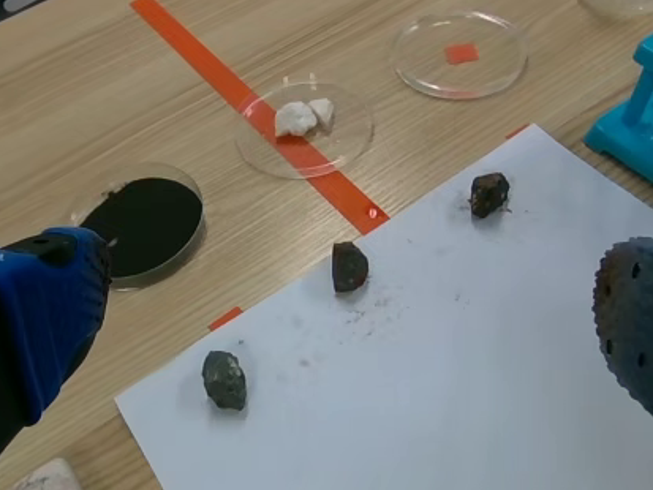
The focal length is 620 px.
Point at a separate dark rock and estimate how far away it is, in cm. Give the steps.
Pixel: (222, 370)
Edges: (224, 351), (224, 408)
Apparent size = 408 - 351 = 57 px
True size: about 2.7 cm
Depth = focal length * true size / apparent size = 620 * 2.7 / 57 = 29.4 cm
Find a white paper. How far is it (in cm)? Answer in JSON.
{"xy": [437, 456], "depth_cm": 27.9}
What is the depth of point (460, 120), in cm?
40.1
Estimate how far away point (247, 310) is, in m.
0.34
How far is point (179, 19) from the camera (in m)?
0.51
